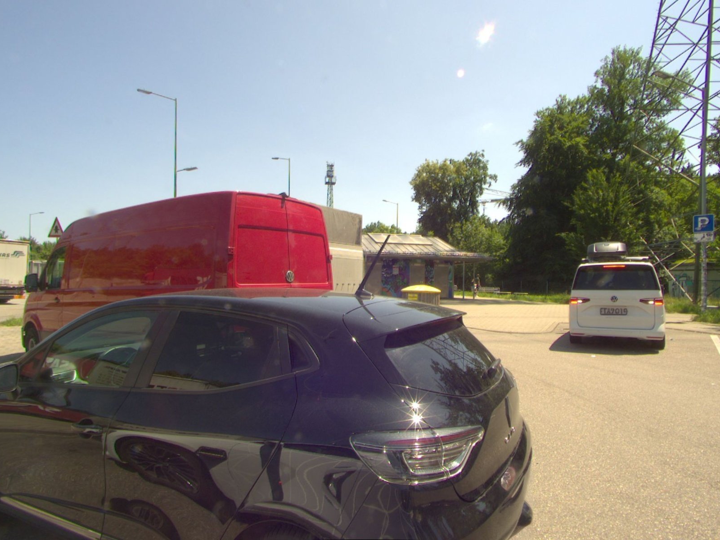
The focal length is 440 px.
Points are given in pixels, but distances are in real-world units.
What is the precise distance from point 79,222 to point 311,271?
14.2 feet

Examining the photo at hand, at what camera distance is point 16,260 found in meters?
28.8

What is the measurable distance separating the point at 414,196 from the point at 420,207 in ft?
11.1

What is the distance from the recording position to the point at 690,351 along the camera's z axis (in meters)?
9.28

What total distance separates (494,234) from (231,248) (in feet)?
216

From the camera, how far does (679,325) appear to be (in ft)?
48.1

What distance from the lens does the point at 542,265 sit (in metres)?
51.7

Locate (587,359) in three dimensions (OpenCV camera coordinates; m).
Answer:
(4.38, 1.66, 8.46)

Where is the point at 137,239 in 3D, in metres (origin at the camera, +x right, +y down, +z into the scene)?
(-3.04, -0.40, 6.07)

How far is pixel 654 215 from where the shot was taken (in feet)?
168

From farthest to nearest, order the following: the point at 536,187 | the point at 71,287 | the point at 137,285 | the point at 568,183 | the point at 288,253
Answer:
1. the point at 536,187
2. the point at 568,183
3. the point at 71,287
4. the point at 137,285
5. the point at 288,253

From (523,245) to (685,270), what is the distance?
18097 millimetres

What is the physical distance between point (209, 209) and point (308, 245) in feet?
4.31

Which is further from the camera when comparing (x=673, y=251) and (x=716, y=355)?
(x=673, y=251)

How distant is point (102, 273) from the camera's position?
6558 millimetres

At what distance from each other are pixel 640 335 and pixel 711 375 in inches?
84.5

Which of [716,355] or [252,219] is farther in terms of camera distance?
[716,355]

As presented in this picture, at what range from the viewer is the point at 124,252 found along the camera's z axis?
20.5 ft

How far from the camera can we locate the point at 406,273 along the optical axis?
2979 cm

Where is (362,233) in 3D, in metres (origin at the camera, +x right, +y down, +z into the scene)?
(0.06, -0.77, 9.67)

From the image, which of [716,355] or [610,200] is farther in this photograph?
[610,200]

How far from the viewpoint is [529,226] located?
50.2 meters

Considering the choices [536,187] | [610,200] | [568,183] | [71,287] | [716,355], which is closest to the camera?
[71,287]
